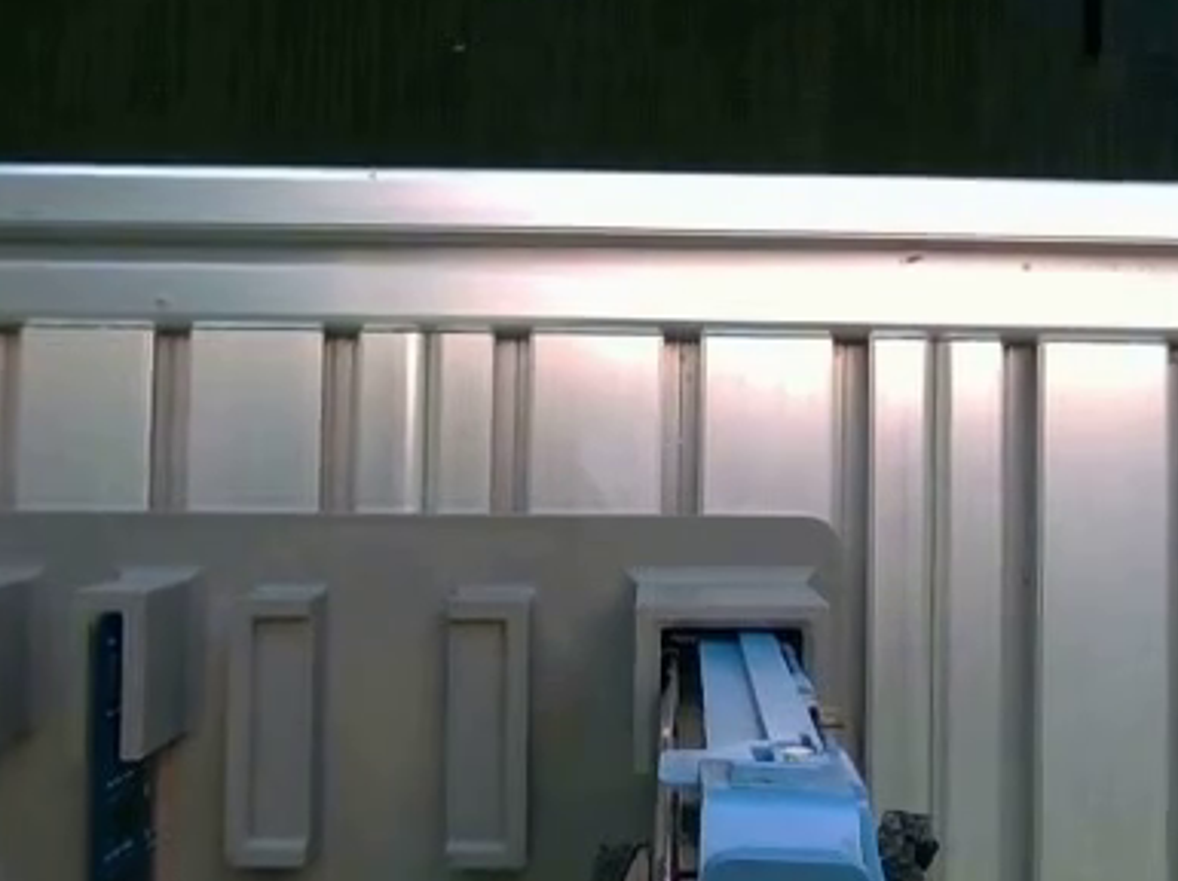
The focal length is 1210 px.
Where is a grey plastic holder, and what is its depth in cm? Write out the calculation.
Location: (488, 616)
Opposite edges: (481, 868), (491, 589)
Span in pixels = √((491 − 481)² + (868 − 589)²) = 279 px
Actual span ≈ 6.0 cm
Depth = focal length × actual span ÷ span in pixels = 1210 × 6.0 ÷ 279 = 26.0 cm
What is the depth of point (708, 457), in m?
0.282
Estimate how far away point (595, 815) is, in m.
0.268
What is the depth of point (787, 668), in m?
0.211
